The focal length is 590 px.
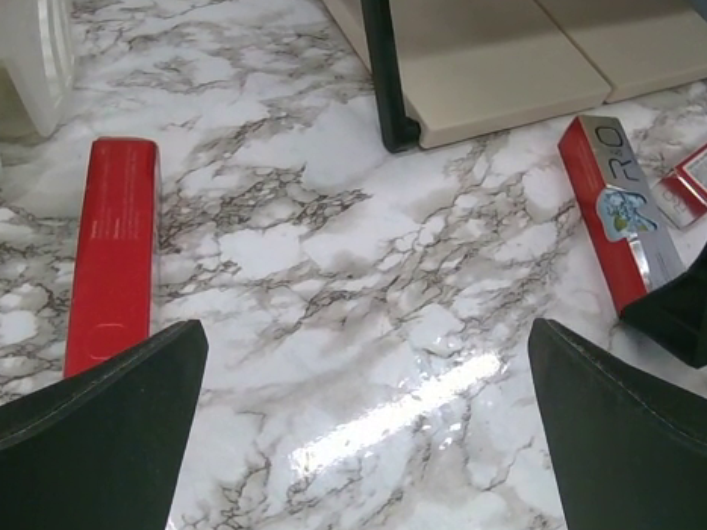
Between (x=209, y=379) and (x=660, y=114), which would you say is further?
(x=660, y=114)

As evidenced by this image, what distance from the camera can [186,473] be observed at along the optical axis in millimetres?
338

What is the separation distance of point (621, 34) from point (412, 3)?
9.78 inches

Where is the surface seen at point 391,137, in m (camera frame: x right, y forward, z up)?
(0.031, 0.482, 0.105)

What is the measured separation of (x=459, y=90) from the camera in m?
0.520

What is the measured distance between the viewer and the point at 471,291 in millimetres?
445

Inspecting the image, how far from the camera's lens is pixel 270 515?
33.6 centimetres

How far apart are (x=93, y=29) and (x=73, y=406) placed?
484 mm

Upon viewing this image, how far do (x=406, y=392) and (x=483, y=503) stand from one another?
8.3 centimetres

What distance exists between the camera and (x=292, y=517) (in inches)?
13.33

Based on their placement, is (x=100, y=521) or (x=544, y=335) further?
(x=544, y=335)

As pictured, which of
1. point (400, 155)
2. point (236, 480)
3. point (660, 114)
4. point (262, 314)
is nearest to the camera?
point (236, 480)

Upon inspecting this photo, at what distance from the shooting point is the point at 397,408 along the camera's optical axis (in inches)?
15.17

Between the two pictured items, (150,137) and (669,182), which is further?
(669,182)

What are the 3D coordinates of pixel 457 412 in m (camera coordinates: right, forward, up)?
(0.070, 0.393, -0.098)

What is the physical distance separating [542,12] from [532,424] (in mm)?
446

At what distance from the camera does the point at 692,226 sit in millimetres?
541

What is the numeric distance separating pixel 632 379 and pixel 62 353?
338mm

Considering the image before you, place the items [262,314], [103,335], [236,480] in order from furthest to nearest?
1. [262,314]
2. [236,480]
3. [103,335]

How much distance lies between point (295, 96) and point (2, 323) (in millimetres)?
280

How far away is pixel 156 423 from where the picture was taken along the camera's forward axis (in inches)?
4.78

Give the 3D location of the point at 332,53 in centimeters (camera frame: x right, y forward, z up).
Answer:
(-1.9, 54.4, 19.5)

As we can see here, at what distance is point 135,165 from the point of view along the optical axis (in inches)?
14.72
